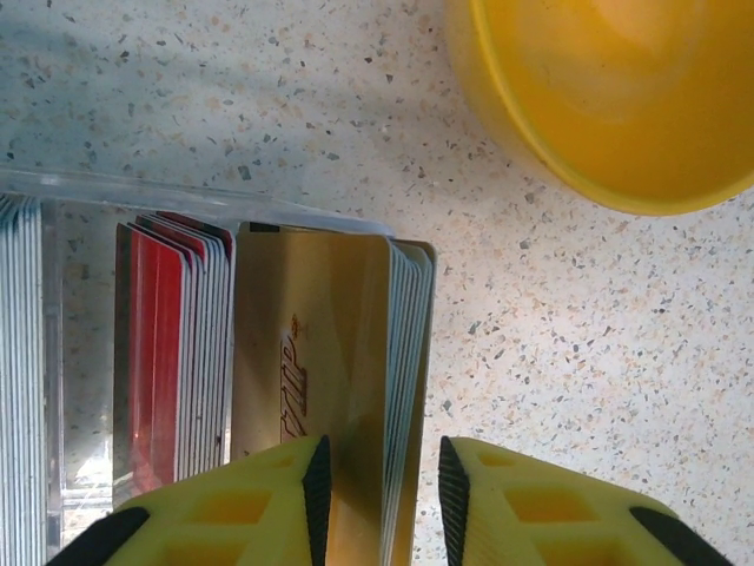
Question: Taking the gold cards seen at (312,342) as the starting point, is the yellow bowl seen at (613,93) up or down in the frame?
Answer: Up.

Question: Does the gold cards seen at (312,342) have to be pushed rightward to align with the gripper, assuming the gripper remains in place?
Answer: Yes.

Question: Toward the yellow bowl seen at (613,93): does the gold cards seen at (312,342) go closer to the camera or farther from the camera?
Answer: Farther.

Question: Is the gold cards seen at (312,342) found to the left or right of the yellow bowl seen at (613,93) in this wrist-cam image?
Answer: Left.

